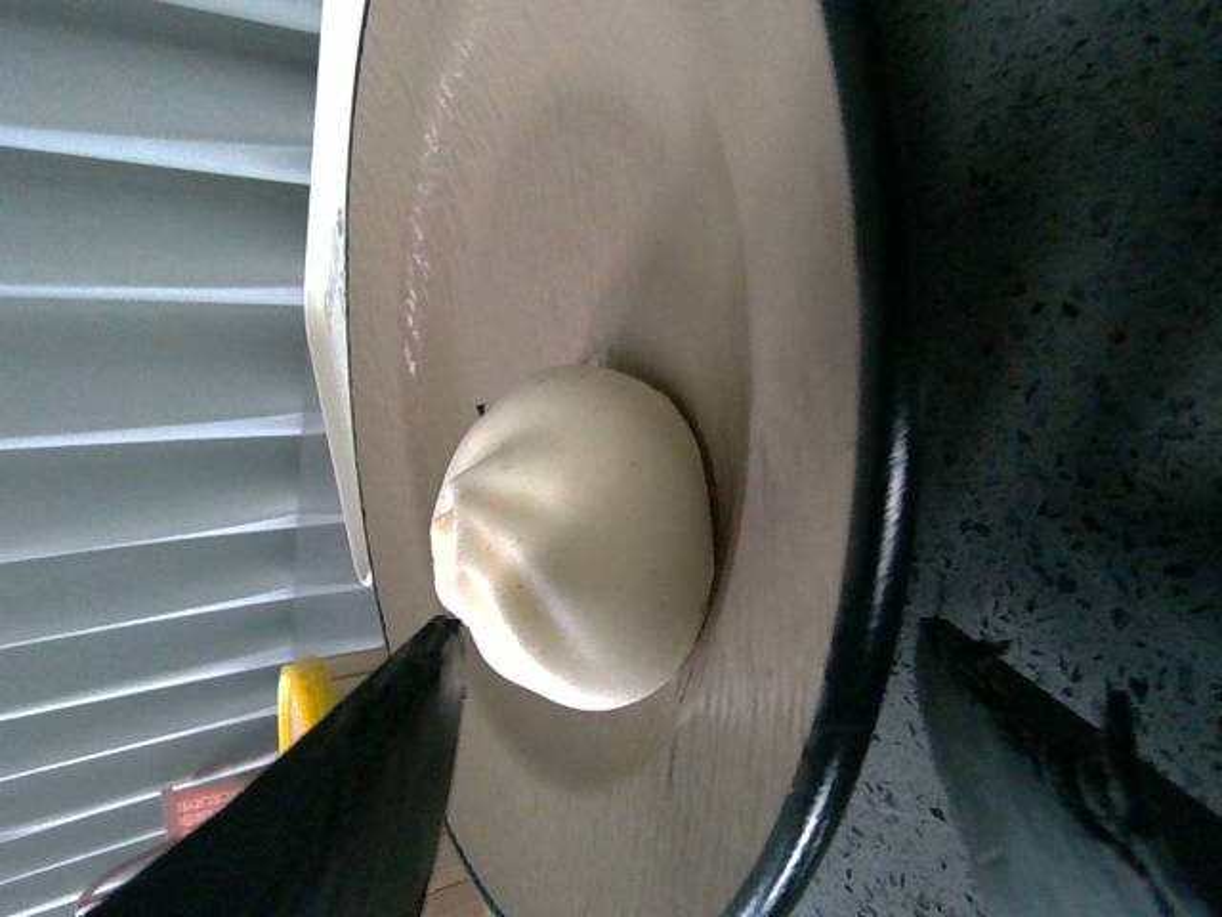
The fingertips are 1.6 inches off the work surface.
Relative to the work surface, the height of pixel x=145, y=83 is 3.9 inches.
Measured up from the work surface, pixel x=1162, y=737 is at 0.0 inches.
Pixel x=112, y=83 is 4.7 inches above the work surface.
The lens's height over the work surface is 3.7 inches.
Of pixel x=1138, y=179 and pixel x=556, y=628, pixel x=556, y=628 is higher.
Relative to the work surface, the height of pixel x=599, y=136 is 0.7 inches.
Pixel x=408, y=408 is 1.3 inches above the work surface.
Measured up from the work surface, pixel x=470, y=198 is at 0.9 inches.
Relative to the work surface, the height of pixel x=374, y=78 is 1.7 inches.
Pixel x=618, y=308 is 0.6 inches above the work surface.
